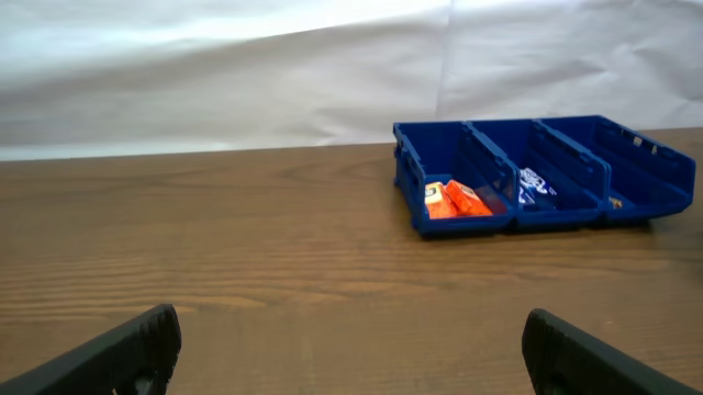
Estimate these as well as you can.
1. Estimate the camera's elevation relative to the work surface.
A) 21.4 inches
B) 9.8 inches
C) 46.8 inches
B
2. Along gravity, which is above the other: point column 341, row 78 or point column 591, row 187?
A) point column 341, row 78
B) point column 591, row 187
A
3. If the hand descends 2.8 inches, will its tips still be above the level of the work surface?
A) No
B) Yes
B
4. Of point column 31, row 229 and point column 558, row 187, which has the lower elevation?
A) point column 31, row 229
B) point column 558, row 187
A
